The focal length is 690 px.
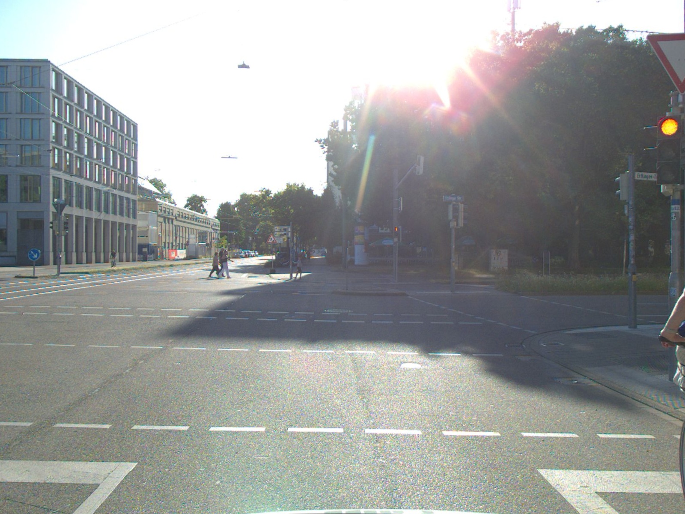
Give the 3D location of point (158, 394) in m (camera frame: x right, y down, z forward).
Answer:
(-2.01, 1.44, 7.58)

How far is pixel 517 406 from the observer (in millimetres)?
7550

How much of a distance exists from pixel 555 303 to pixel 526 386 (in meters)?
13.5

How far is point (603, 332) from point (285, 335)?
6.43m

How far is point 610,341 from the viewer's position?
12272 mm

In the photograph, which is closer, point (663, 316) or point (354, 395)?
point (354, 395)

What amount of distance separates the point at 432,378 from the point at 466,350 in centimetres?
287

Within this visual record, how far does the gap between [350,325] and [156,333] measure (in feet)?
14.3

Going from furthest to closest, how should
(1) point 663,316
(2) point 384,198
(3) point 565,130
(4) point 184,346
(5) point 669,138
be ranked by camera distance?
(2) point 384,198 > (3) point 565,130 > (1) point 663,316 > (4) point 184,346 > (5) point 669,138

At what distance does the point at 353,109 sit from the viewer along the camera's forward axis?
5098 cm

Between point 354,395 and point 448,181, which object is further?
point 448,181

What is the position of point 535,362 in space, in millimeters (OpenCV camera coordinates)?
(2951, 1537, 10570)

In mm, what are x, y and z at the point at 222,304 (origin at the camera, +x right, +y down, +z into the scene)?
(-3452, 1297, 19872)

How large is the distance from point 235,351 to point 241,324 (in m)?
4.18

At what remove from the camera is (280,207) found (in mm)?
76539

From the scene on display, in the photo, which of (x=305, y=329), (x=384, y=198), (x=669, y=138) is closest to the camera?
(x=669, y=138)

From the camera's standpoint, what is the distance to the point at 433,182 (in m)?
44.0

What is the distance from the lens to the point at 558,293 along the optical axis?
79.5 feet

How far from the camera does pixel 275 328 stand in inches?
570

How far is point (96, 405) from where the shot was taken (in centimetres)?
702

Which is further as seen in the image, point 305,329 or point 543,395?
point 305,329

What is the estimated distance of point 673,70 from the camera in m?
8.64

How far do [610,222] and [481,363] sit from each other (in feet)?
112
